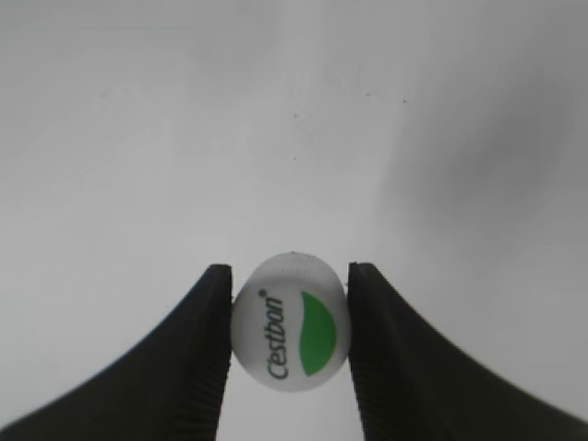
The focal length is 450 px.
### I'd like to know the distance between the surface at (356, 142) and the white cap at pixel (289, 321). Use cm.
The Euclidean distance from the surface at (356, 142) to the white cap at pixel (289, 321) measures 8.3 centimetres.

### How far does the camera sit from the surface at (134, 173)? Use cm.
The z-distance from the camera to the surface at (134, 173) is 17.2 centimetres.

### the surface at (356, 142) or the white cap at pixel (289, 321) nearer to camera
Of the surface at (356, 142) and the white cap at pixel (289, 321), the lower depth value goes to the white cap at pixel (289, 321).

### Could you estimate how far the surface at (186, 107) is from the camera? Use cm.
The surface at (186, 107) is at a depth of 16.5 centimetres.

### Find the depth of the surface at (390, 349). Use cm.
From where the picture was taken, the surface at (390, 349) is about 8.0 centimetres away.

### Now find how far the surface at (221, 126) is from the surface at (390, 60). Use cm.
The surface at (390, 60) and the surface at (221, 126) are 6.5 centimetres apart.

